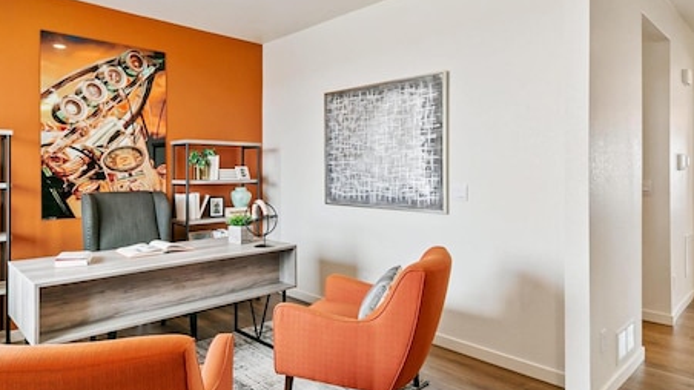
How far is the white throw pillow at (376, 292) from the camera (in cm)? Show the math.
Edges: (393, 266), (361, 319)
True span ≈ 31.1 cm
Apparent span = √((393 - 361)² + (319 - 266)²) = 62 px
Focal length ≈ 460 px
Depth = focal length · true span / apparent span = 460 · 31.1 / 62 = 230.7 cm
